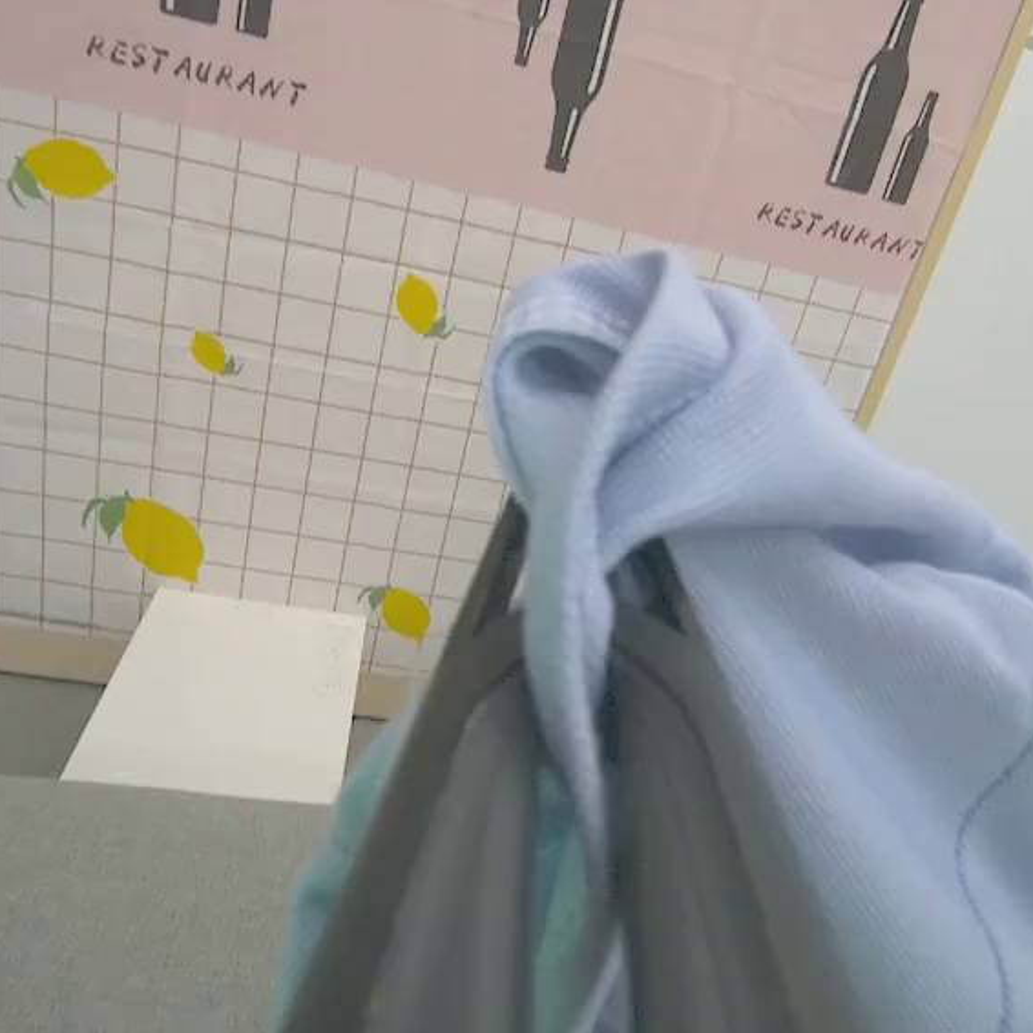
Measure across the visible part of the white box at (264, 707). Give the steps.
Physical size ≈ 21.7 cm
Edges: (113, 676), (349, 725)
Apparent size = √((349 - 113)² + (725 - 676)²) = 241 px
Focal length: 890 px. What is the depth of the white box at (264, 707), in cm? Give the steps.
Depth = focal length × physical size / apparent size = 890 × 21.7 / 241 = 80.1 cm
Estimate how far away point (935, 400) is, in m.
1.13
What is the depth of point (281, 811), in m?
0.47
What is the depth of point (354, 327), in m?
0.82
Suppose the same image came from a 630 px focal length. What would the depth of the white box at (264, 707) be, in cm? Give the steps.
Depth = focal length × physical size / apparent size = 630 × 21.7 / 241 = 56.7 cm
